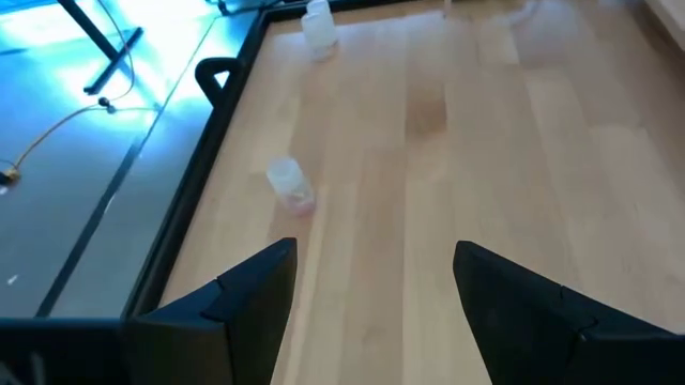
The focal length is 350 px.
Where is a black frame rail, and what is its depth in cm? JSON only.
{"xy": [222, 95], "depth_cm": 50.0}
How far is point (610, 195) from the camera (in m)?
0.312
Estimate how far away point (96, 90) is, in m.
2.433
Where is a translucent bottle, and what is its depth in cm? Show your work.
Position in the image: (289, 181)
Edges: (277, 195), (305, 179)
Span in the image = √((305 − 277)² + (195 − 179)²) = 32 px
Real span ≈ 3.1 cm
Distance = focal length × real span / span in the image = 350 × 3.1 / 32 = 33.9 cm
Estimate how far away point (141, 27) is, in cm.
287.7
